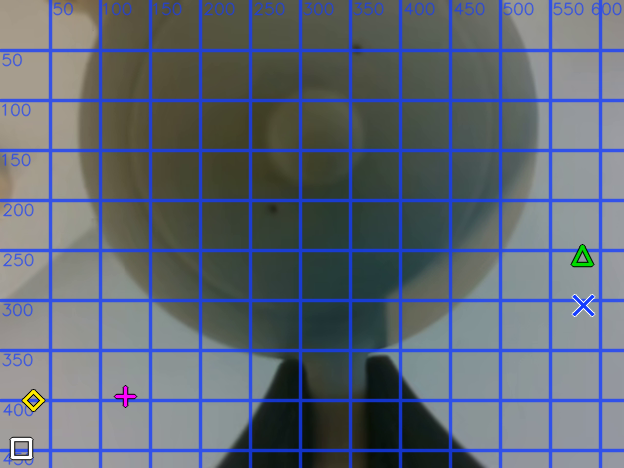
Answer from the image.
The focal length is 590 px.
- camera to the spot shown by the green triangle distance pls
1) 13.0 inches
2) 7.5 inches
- 1
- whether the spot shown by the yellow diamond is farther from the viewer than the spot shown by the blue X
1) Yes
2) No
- 1
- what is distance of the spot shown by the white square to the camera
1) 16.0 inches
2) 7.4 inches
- 1
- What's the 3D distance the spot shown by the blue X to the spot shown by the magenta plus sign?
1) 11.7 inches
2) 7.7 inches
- 1
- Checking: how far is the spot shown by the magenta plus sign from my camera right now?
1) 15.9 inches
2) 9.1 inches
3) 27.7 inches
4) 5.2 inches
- 1
